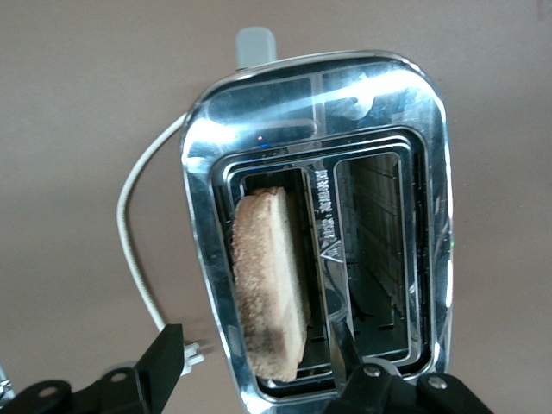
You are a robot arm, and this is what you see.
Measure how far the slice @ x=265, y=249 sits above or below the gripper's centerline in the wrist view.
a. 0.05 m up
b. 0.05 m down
a
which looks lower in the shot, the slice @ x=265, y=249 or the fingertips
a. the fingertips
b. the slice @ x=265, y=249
a
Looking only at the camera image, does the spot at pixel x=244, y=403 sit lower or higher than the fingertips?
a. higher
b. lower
b
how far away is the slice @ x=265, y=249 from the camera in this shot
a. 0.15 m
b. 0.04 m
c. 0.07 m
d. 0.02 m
a
